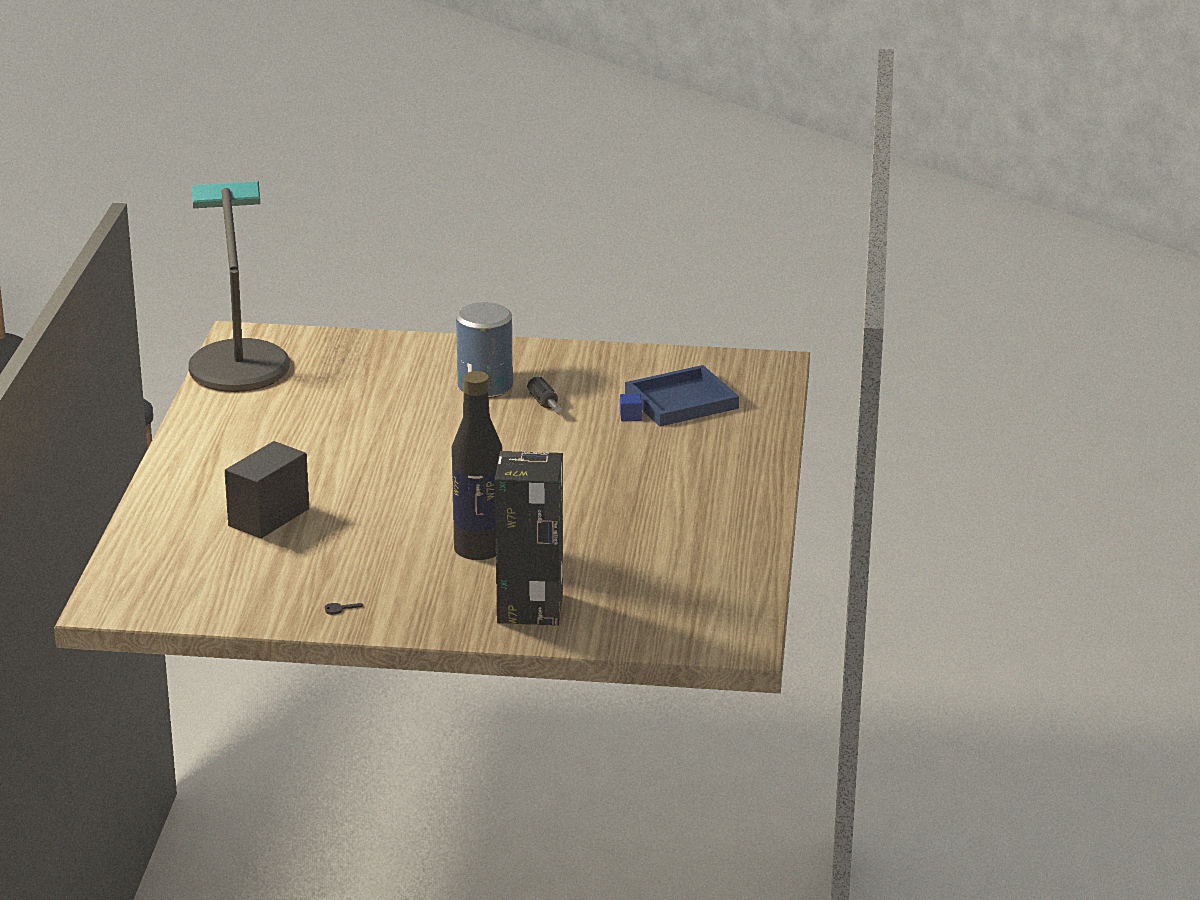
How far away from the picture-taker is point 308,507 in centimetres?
338.8

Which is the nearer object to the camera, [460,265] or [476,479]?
[476,479]

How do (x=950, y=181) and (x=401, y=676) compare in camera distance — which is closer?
(x=401, y=676)

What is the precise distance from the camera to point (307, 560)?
3283 millimetres

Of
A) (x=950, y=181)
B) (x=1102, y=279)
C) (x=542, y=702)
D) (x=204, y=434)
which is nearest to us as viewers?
(x=204, y=434)

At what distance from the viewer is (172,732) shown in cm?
441.9

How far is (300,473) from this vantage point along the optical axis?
3.354m

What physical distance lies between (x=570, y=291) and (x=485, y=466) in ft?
8.764

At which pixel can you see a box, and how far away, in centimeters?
(267, 489), 330.8 centimeters

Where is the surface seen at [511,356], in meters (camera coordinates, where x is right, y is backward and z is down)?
(-0.118, -3.648, -0.124)

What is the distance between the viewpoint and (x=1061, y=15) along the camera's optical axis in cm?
606.0

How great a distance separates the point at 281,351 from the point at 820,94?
3.135m

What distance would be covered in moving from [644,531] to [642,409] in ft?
1.032

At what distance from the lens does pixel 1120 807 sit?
4.254 m

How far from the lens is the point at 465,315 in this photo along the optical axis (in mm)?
3620

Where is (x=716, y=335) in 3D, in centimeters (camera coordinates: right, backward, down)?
(24.1, -569.0, -23.7)

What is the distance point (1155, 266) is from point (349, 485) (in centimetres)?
301.0

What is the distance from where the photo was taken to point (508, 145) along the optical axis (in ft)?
21.602

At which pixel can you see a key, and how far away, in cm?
(339, 607), 318.4 cm
